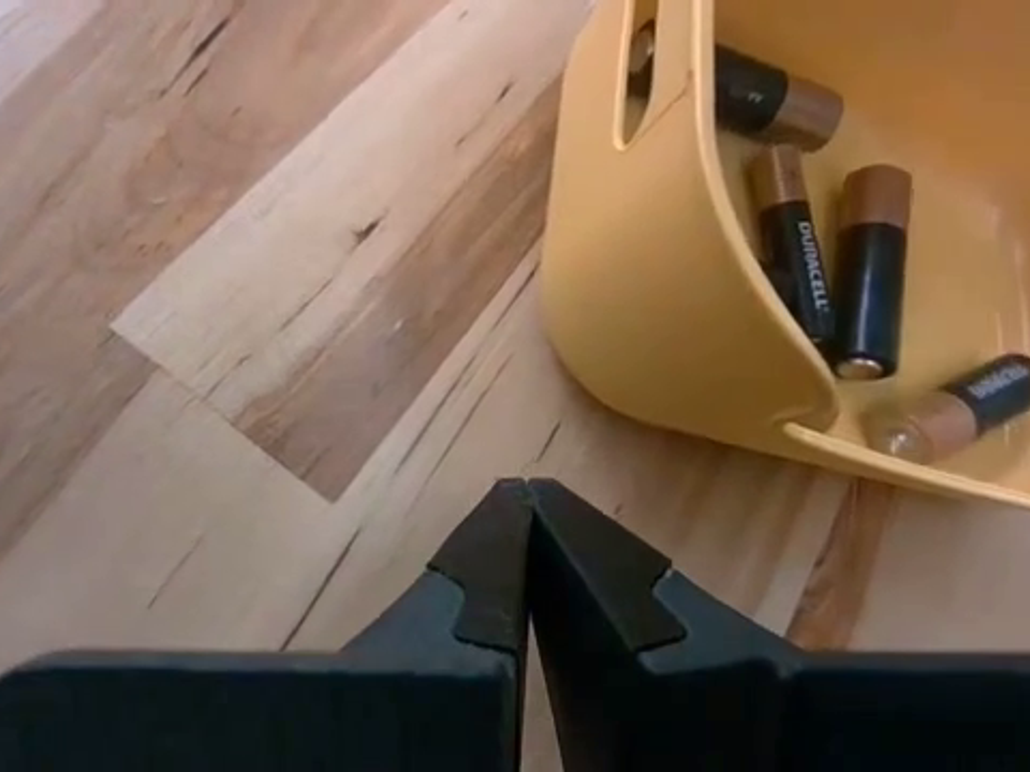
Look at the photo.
the depth at the copper-tipped battery located at (878, 189)? A rough figure will do. Use a full sentence.
The copper-tipped battery located at (878, 189) sits 15 cm from the camera.
